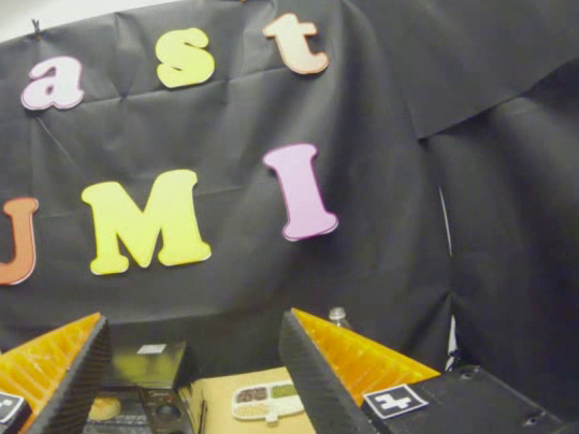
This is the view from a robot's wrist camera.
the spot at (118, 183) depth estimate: 92.7 cm
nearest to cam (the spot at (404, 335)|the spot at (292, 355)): The spot at (292, 355)
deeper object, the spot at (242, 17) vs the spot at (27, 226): The spot at (242, 17)
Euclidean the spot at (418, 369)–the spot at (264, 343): 92.3 cm
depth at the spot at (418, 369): 10.4 cm
